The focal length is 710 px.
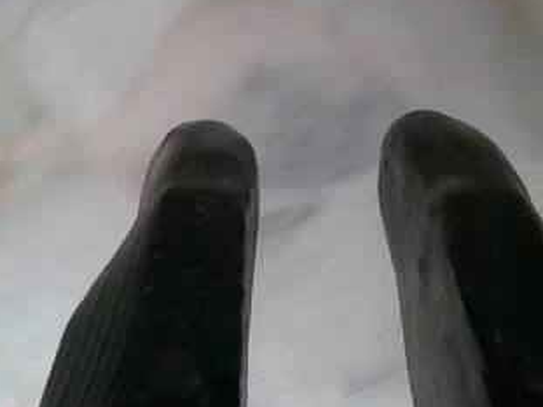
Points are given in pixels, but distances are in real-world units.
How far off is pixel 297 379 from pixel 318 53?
0.30m

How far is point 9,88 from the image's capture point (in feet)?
2.45

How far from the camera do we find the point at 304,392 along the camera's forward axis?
26.13 inches

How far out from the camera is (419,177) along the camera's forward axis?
8.1 cm

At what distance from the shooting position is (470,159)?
8.1 cm

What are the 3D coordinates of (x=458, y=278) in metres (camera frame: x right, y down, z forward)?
(0.017, 0.007, 0.066)

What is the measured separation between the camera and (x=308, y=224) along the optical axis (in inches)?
26.06

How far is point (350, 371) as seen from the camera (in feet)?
2.15

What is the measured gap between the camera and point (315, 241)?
661mm

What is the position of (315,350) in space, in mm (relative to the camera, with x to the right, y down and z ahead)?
(39, 131, 662)

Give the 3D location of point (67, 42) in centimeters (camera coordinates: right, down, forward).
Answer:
(-21.6, -16.9, 73.5)

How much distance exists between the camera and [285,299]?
667 mm

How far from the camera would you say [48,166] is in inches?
28.89
